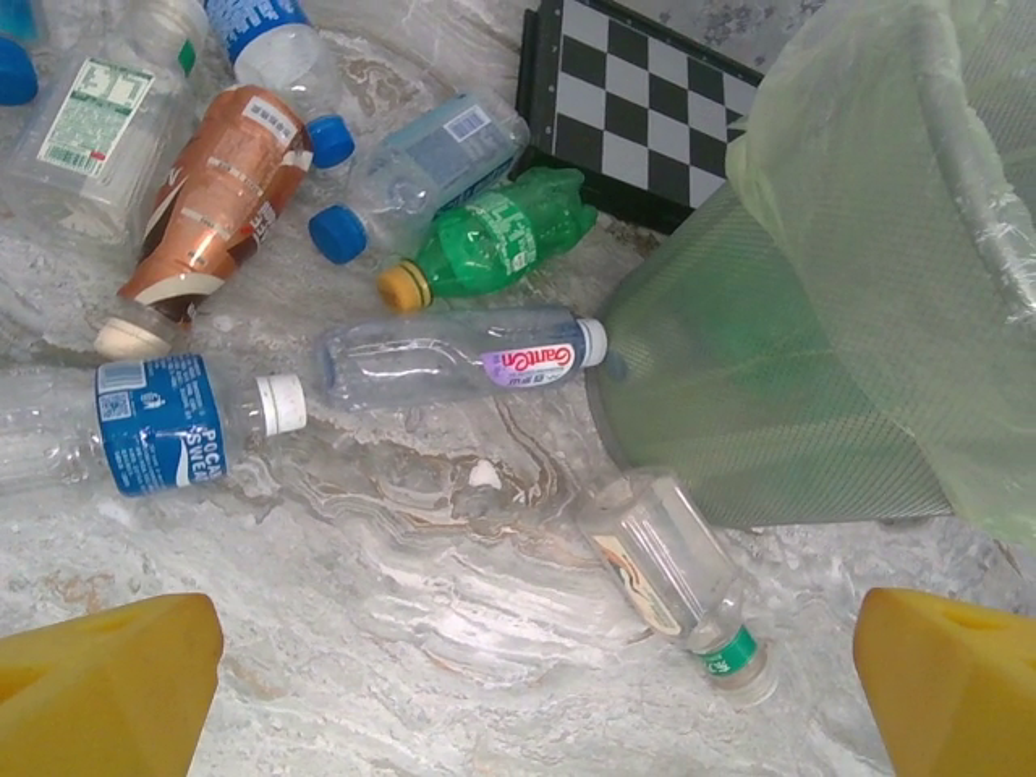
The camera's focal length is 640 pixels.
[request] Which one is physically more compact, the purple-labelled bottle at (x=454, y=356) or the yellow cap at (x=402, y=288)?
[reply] the yellow cap
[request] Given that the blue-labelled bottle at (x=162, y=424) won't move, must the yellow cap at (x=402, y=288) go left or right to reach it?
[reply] left
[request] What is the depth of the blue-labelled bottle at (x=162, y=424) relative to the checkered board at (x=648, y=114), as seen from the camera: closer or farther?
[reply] closer
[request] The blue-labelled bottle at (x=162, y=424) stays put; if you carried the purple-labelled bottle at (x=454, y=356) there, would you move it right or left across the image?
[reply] left
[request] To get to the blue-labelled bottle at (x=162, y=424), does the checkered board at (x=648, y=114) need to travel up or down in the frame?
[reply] down
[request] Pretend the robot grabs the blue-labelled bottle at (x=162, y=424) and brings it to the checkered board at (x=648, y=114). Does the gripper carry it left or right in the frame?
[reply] right
